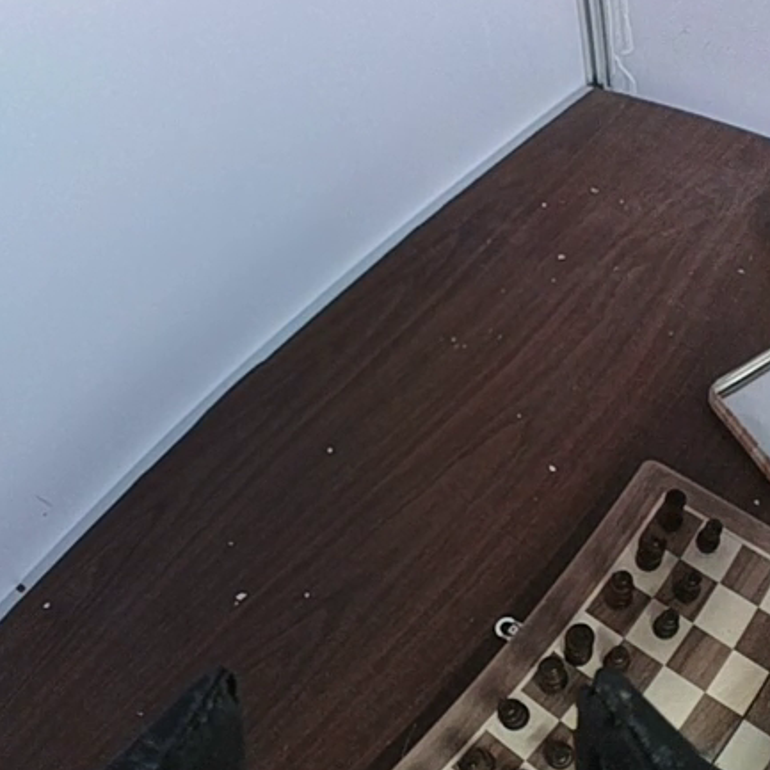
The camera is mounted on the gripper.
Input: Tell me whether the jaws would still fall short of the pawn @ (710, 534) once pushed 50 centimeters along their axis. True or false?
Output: False
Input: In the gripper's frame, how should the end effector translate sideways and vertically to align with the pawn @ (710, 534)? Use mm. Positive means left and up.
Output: [-184, -127]
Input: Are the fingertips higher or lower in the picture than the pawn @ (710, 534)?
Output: Lower
